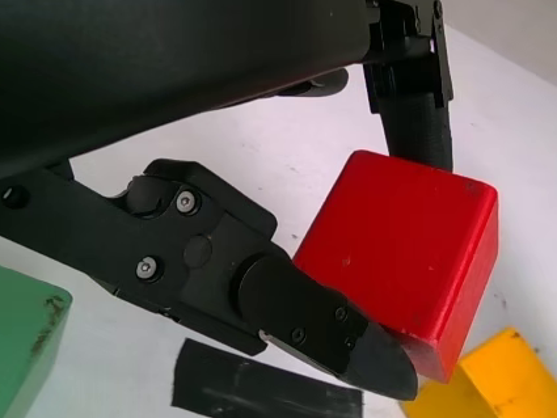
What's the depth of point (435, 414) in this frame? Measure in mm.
249 millimetres

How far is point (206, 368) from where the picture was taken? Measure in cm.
22.6 centimetres

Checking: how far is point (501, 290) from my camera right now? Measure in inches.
13.7 inches

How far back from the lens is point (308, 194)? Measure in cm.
30.6 centimetres

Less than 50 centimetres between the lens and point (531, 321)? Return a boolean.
true

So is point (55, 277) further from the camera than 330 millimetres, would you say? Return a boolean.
false

